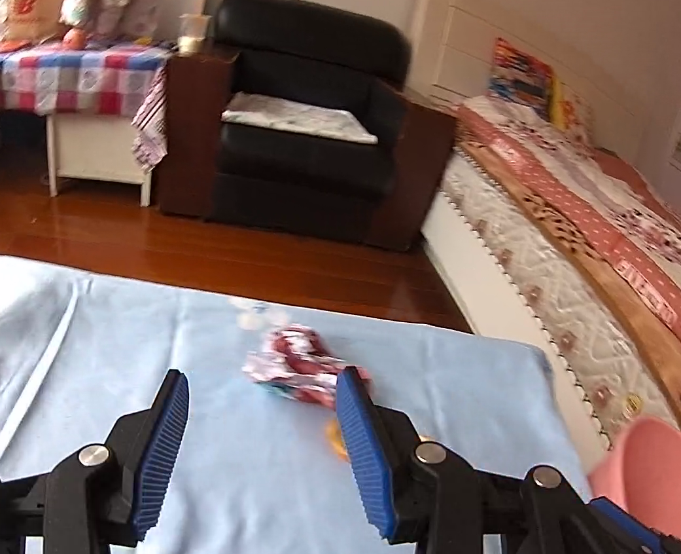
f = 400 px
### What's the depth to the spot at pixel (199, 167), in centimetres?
114.7 centimetres

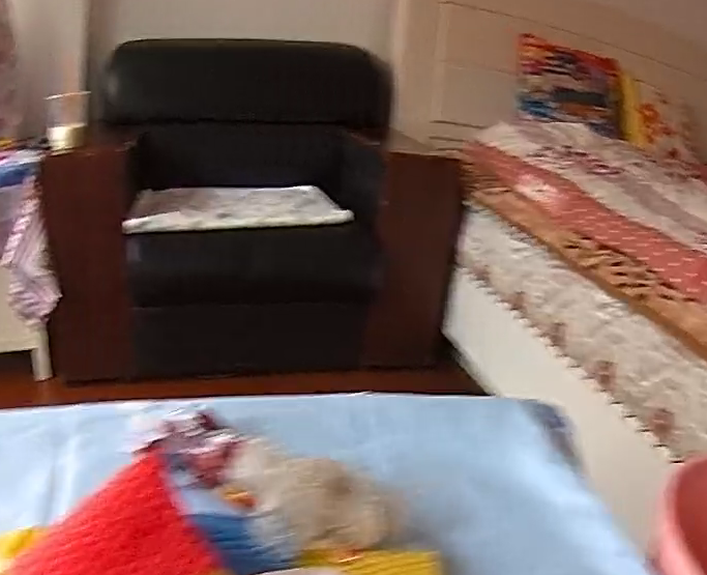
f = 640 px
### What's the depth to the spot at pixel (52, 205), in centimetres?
122.3 centimetres

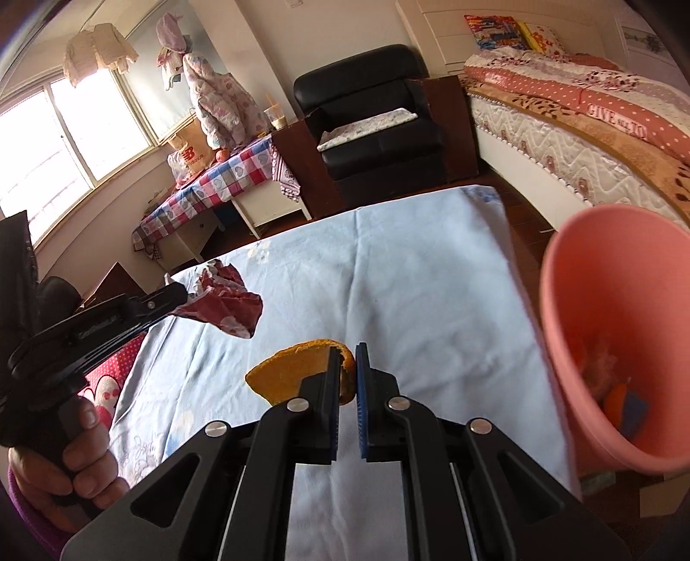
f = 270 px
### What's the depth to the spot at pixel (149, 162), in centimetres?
158.1 centimetres

